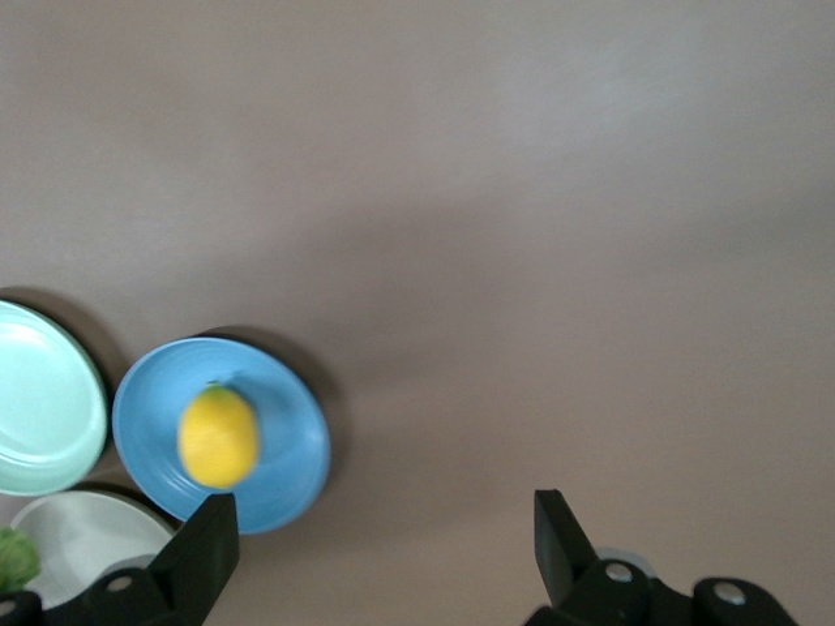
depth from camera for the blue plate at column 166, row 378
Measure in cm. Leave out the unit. 44.8
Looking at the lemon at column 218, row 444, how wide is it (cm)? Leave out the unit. 7.1
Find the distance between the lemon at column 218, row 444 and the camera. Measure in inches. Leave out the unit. 16.2
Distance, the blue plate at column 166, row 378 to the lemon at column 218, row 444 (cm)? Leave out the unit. 8.6
